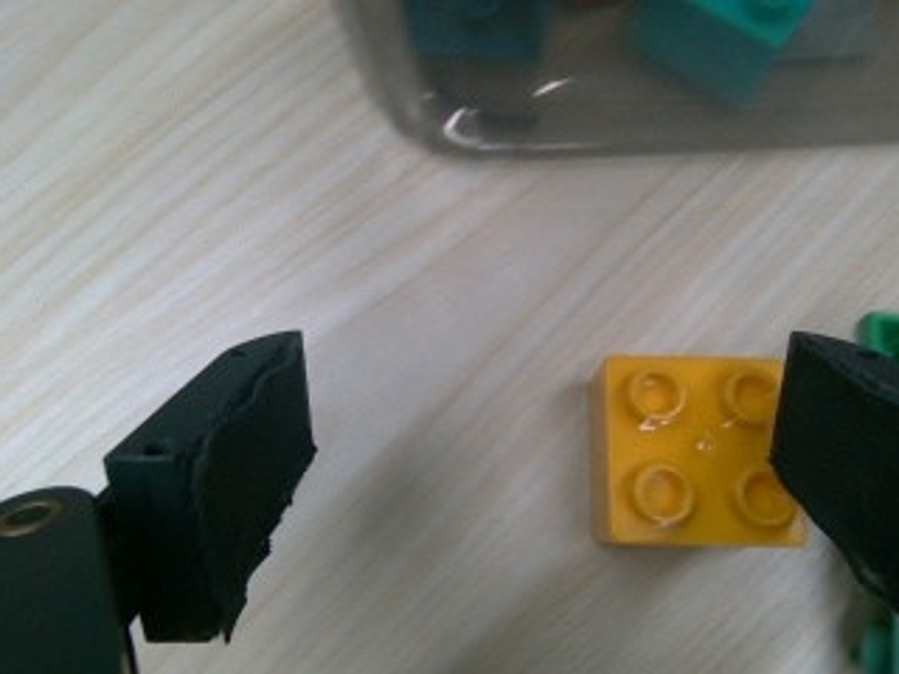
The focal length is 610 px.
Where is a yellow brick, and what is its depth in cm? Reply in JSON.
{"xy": [689, 490], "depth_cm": 9.8}
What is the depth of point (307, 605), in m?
0.112
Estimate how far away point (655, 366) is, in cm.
10.5
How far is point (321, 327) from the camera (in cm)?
13.0
